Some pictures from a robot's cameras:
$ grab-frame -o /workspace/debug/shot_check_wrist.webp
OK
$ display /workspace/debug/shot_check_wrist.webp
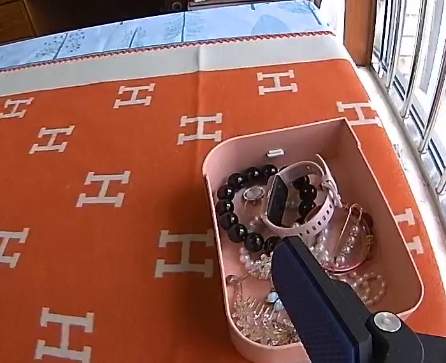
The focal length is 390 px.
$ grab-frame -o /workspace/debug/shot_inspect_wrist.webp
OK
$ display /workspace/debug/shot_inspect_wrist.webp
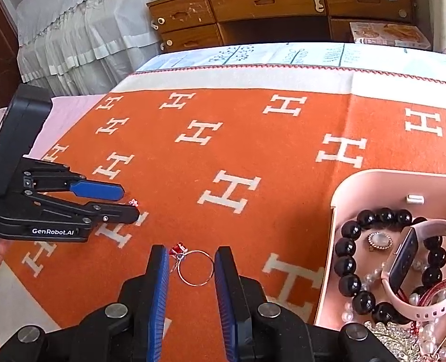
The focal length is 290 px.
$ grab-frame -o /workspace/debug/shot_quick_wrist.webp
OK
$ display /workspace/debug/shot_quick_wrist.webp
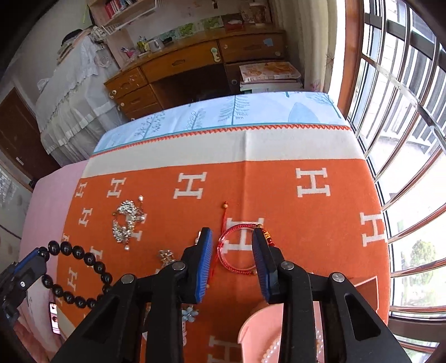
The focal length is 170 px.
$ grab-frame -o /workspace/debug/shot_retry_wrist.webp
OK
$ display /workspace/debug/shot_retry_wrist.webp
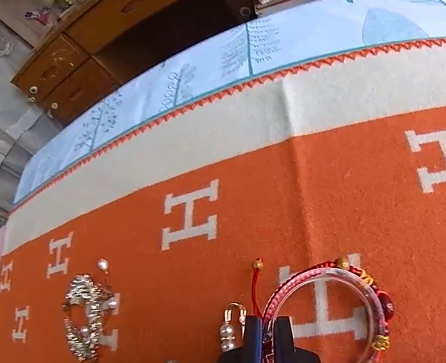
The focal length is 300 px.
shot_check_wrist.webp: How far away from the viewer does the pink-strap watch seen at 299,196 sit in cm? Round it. Approx. 33 centimeters.
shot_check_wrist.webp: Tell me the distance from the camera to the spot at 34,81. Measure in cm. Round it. Approx. 51 centimeters.
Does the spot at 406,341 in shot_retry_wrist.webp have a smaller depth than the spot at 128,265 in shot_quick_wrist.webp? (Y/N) Y.
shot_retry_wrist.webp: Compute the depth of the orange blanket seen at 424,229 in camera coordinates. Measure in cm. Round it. Approx. 13 centimeters.
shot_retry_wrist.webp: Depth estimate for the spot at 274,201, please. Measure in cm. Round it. Approx. 18 centimeters.
